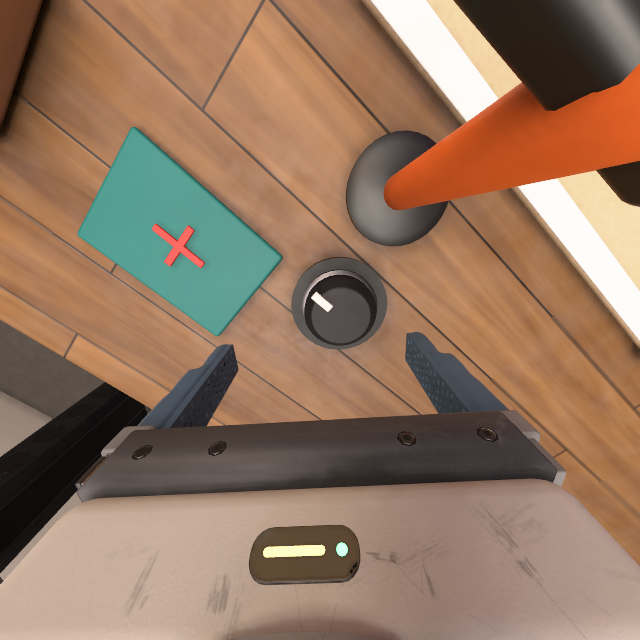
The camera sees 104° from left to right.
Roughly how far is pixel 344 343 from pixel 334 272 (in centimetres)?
7.5

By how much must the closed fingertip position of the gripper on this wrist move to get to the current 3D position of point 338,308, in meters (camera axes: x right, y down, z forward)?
(0.018, -0.032, 0.083)

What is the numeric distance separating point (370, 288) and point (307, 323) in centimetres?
7.7

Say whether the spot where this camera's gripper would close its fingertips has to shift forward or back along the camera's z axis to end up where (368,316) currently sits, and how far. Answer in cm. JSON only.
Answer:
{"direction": "forward", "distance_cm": 8.5}

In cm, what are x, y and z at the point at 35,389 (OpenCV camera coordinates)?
(-144.8, 35.4, 126.6)

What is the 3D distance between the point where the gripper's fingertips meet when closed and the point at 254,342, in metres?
0.172

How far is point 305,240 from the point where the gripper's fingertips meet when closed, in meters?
0.152

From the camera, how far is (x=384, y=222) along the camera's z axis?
244mm

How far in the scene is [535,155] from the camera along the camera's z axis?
72 mm

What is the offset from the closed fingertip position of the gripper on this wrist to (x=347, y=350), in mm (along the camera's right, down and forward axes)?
(35, 18, 154)

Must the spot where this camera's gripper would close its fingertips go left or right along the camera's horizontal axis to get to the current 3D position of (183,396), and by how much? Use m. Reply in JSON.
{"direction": "left", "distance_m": 0.061}

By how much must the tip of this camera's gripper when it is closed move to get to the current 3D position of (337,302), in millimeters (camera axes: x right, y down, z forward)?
(17, -38, 80)

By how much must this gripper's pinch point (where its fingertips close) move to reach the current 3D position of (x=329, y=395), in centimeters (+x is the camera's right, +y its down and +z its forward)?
(1.3, 8.3, 17.8)

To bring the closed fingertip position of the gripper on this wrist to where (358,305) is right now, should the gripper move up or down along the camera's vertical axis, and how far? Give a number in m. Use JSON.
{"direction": "up", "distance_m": 0.035}

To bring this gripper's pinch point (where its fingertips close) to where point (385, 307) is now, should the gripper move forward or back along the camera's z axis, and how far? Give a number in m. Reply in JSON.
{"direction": "forward", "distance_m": 0.117}

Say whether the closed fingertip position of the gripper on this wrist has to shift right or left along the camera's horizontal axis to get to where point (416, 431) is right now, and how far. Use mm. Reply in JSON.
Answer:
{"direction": "right", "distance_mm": 26}

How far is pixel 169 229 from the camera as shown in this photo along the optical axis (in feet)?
0.852

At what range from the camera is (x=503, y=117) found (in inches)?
3.11

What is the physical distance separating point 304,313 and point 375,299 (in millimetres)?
79

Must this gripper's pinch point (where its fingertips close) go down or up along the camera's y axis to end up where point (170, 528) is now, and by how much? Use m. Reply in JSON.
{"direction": "down", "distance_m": 0.020}
